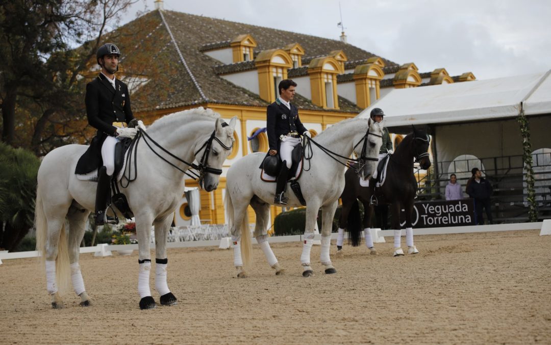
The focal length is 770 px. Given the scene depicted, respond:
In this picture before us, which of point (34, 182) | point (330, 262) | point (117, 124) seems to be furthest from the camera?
point (34, 182)

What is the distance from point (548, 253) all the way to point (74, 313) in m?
7.88

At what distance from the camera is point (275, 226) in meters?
26.1

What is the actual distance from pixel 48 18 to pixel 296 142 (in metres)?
19.5

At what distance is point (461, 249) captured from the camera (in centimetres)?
1554

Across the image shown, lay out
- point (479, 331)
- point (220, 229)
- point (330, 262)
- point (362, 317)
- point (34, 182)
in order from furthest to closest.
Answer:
1. point (220, 229)
2. point (34, 182)
3. point (330, 262)
4. point (362, 317)
5. point (479, 331)

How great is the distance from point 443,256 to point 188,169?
6252 mm

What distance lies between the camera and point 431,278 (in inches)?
397

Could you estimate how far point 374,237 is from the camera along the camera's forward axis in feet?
67.4

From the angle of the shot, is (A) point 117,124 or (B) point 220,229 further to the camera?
(B) point 220,229

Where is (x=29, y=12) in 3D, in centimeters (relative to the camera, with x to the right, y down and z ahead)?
(-876, -571, 2733)

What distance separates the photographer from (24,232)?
24547 millimetres

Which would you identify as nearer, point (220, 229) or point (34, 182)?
point (34, 182)

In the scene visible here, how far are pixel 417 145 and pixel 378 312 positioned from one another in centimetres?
790

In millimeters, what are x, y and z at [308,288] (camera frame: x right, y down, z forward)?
(426, 1491, 9914)

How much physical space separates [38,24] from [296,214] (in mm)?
11744

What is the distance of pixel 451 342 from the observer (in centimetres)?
582

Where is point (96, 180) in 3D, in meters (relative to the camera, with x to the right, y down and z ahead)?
(-2.15, 0.09, 9.20)

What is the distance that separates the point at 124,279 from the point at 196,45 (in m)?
31.5

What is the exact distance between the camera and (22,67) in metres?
27.4

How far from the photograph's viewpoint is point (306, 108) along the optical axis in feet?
142

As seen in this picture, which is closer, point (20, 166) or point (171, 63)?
point (20, 166)

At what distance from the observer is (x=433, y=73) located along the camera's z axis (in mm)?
54125
